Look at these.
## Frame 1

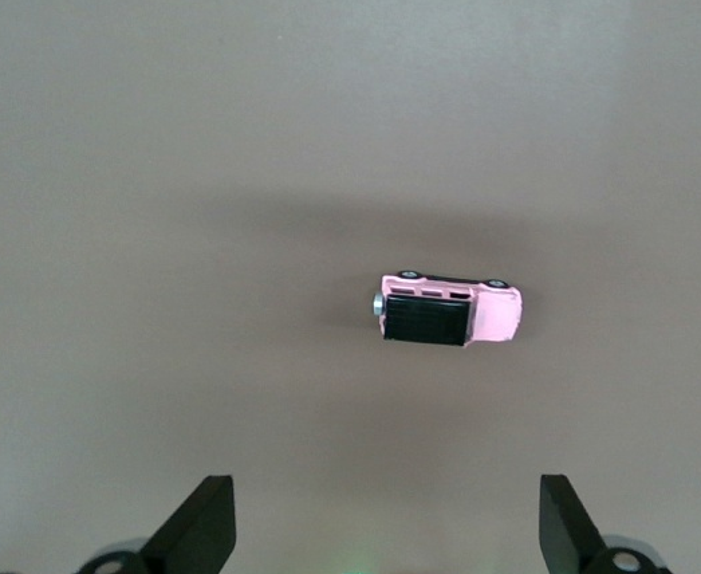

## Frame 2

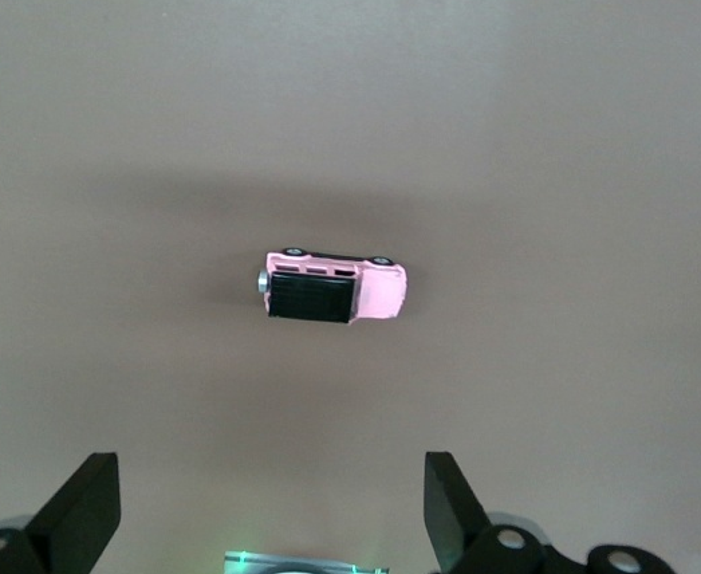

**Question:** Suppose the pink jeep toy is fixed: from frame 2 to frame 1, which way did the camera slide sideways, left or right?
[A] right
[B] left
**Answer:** B

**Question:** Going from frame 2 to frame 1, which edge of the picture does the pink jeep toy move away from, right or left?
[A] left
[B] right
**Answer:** A

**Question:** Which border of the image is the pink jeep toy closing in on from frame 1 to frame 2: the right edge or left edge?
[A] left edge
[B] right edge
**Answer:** A

